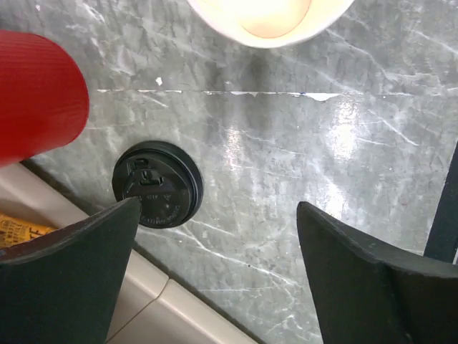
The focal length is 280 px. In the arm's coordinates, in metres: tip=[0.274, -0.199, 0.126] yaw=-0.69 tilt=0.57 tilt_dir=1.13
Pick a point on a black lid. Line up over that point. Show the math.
Black lid: at (154, 171)
Spot straight below the gripper: (243, 152)
Offset right in the image ≈ -0.080 m
Offset up in the image ≈ -0.017 m
Image right, in the arm's axes = (cos(yaw), sin(yaw)) = (cos(-0.69), sin(-0.69)) = (0.771, -0.637)
Image up, in the arm's axes = (-sin(yaw), cos(yaw)) = (0.637, 0.771)
Move = offset right · image right + offset up · image up = -0.080 · (0.771, -0.637) + (-0.017) · (0.637, 0.771) = (-0.073, 0.038) m
Goal = tip + move = (0.274, -0.199) + (-0.073, 0.038) = (0.201, -0.161) m
Distance to move = √((-0.073)² + 0.038²) = 0.082 m
Already lined up (within 0.02 m)? 0.082 ≥ 0.02, so no
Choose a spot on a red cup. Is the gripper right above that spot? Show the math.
Red cup: at (44, 89)
Spot straight below the gripper: (243, 152)
Offset right in the image ≈ -0.148 m
Offset up in the image ≈ 0.057 m
Image right, in the arm's axes = (cos(yaw), sin(yaw)) = (cos(-0.69), sin(-0.69)) = (0.771, -0.637)
Image up, in the arm's axes = (-sin(yaw), cos(yaw)) = (0.637, 0.771)
Move = offset right · image right + offset up · image up = -0.148 · (0.771, -0.637) + 0.057 · (0.637, 0.771) = (-0.078, 0.138) m
Goal = tip + move = (0.274, -0.199) + (-0.078, 0.138) = (0.196, -0.061) m
Distance to move = √((-0.078)² + 0.138²) = 0.159 m
Lined up (within 0.02 m)? 0.159 ≥ 0.02, so no
